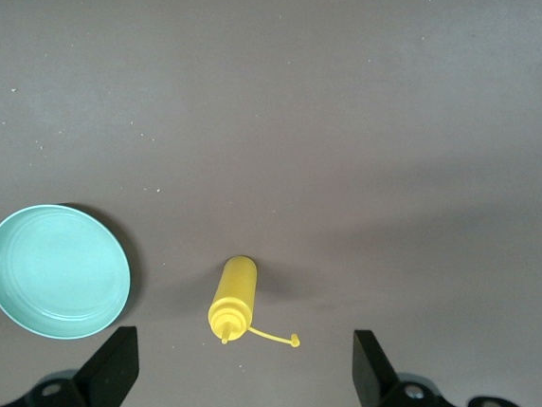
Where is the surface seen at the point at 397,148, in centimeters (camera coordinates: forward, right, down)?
(49.2, 17.0, -7.4)

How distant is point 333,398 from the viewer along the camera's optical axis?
58.0 cm

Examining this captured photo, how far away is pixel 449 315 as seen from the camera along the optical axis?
0.547 meters

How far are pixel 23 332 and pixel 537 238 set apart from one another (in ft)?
2.536

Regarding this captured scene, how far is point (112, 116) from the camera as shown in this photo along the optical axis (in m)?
0.481

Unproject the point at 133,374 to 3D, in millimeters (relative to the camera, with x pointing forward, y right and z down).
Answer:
(144, -54, 67)

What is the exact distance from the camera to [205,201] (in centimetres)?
50.7

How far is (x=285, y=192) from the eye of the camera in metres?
0.504

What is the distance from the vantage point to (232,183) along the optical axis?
0.501 metres

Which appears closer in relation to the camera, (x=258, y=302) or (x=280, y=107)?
(x=280, y=107)

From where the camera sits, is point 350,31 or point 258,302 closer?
point 350,31

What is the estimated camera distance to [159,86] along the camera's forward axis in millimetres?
473

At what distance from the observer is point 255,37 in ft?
1.513

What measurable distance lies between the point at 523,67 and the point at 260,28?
34.5cm

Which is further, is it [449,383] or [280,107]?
[449,383]

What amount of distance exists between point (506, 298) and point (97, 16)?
68.7cm

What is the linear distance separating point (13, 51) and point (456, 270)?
26.30 inches

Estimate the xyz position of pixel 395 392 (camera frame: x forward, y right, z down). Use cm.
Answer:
(10.4, 3.6, 5.4)

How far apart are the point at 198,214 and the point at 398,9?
0.372m

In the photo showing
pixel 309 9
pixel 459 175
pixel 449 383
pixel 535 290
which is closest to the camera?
pixel 309 9

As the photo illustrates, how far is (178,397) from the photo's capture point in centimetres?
57.8

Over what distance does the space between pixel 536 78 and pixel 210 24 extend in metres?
0.428

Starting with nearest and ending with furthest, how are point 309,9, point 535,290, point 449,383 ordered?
point 309,9, point 535,290, point 449,383
